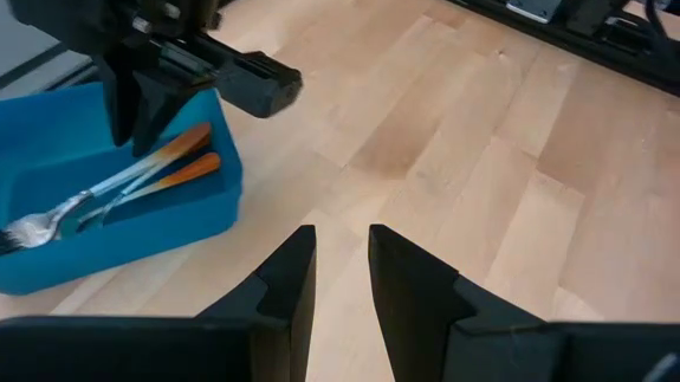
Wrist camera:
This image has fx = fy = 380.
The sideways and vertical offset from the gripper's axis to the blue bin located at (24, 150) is 9 in left and 1 in down.
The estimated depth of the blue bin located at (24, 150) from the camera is 12 in.
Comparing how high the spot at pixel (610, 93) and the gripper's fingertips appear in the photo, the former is higher.
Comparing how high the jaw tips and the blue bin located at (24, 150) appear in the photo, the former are lower.
